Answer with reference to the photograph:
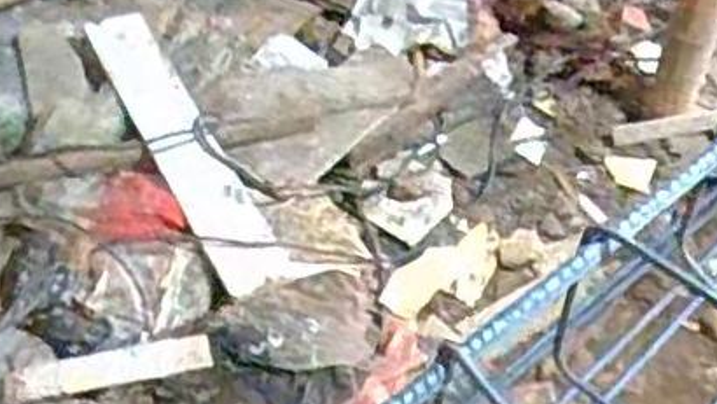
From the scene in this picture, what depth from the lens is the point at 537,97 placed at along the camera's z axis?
1.815 meters

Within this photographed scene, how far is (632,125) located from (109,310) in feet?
2.983

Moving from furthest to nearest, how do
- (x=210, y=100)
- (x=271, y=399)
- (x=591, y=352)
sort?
(x=210, y=100) > (x=591, y=352) > (x=271, y=399)

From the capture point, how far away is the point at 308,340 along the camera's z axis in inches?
56.91

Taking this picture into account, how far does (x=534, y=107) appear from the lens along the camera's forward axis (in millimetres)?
1805

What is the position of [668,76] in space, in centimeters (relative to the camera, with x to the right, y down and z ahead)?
(53.5, -21.7, 179.2)

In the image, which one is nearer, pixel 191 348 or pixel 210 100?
pixel 191 348

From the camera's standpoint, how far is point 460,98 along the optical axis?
70.79 inches

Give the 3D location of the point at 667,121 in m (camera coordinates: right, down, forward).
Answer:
(0.517, -0.135, 1.745)

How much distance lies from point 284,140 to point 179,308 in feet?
1.214

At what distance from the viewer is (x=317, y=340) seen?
145.0 cm

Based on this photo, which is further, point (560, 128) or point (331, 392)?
point (560, 128)

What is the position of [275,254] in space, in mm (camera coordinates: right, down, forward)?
(-120, 76, 1518)

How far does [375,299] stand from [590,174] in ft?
1.441

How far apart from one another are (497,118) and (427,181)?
18.9 cm

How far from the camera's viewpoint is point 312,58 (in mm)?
1828

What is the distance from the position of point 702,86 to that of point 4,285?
3.839 ft

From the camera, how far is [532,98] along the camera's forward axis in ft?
5.959

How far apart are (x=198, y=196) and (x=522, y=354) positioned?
1.718 ft

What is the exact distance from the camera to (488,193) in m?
1.712

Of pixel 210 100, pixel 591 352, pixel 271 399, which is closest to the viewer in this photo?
pixel 271 399

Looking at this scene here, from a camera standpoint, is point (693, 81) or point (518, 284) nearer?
point (518, 284)

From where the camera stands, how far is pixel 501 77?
183.1 centimetres
